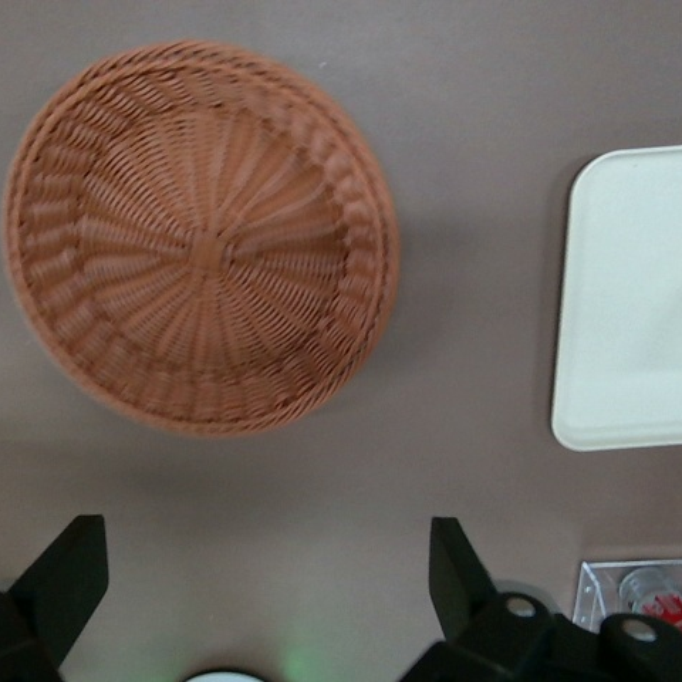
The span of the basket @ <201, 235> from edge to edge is 289 millimeters.
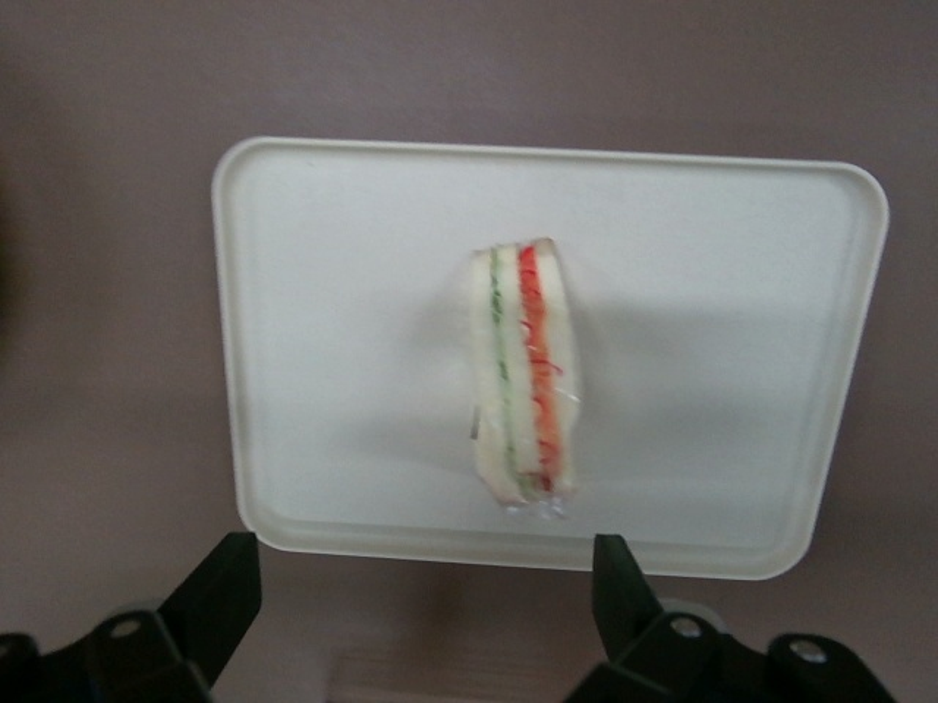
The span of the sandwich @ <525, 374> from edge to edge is 60 millimeters.
